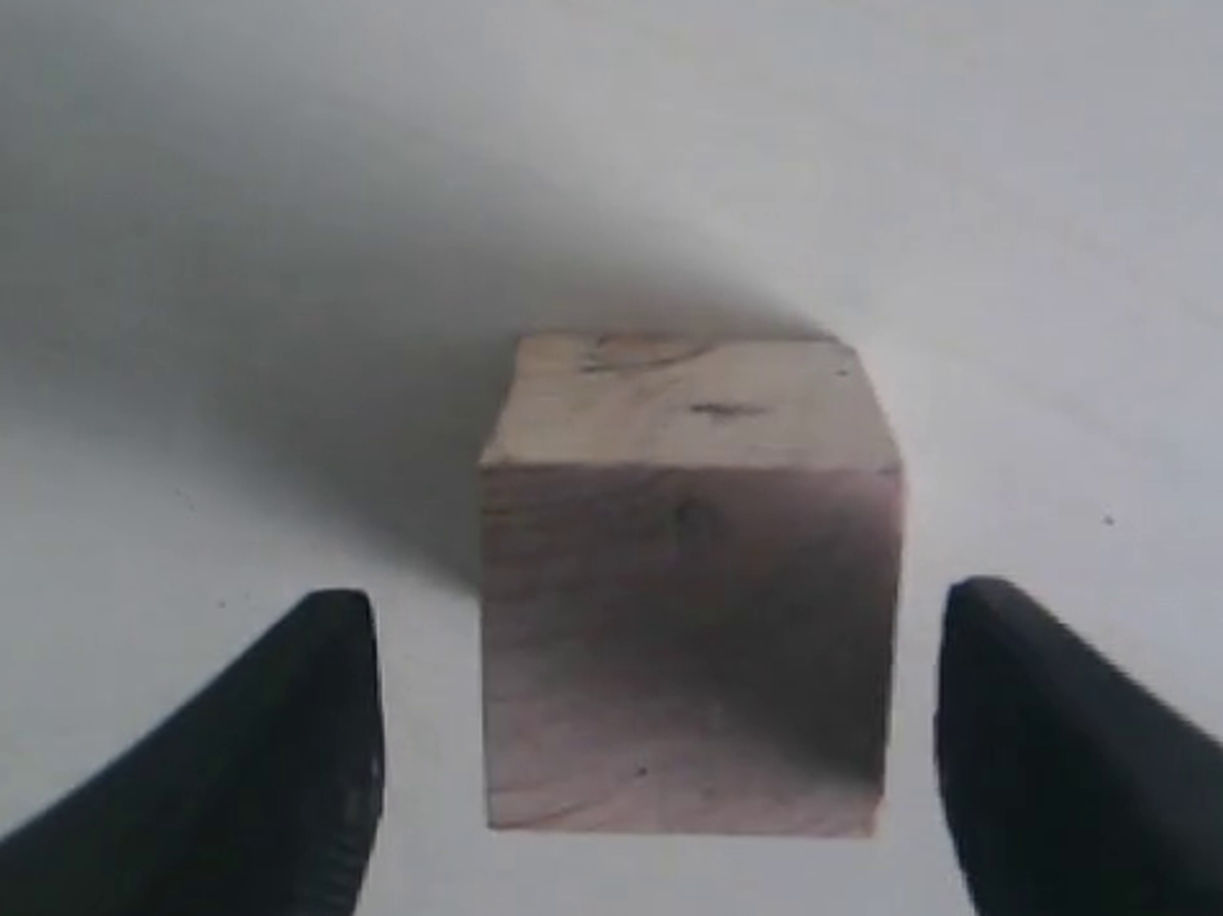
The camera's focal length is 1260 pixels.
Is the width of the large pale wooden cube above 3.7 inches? no
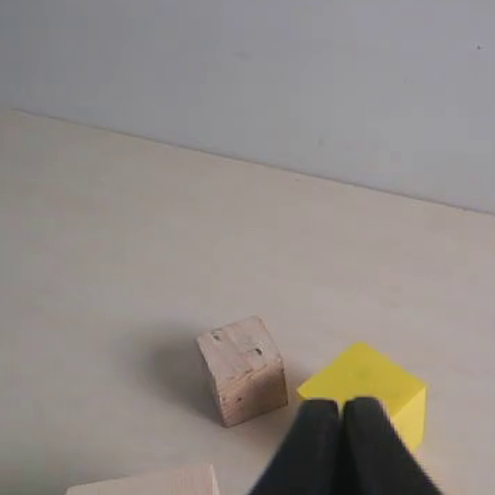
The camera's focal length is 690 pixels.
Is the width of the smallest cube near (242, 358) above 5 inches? no
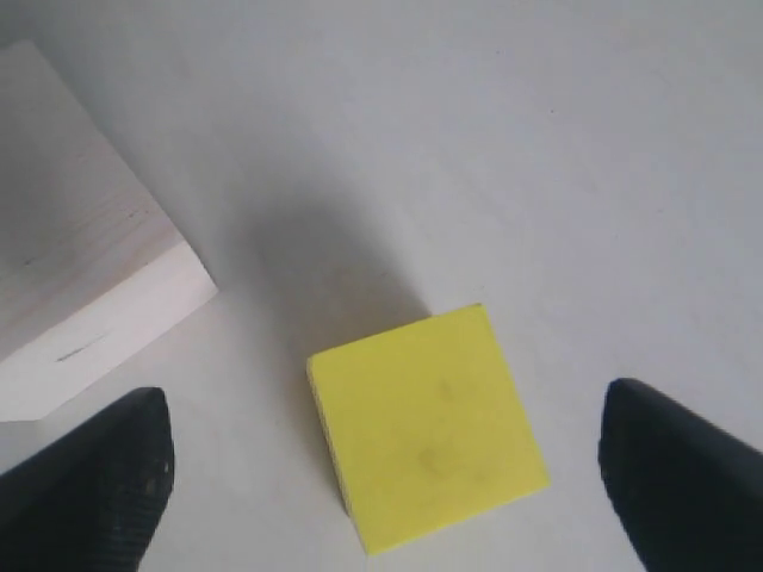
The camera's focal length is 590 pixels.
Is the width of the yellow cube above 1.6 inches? yes
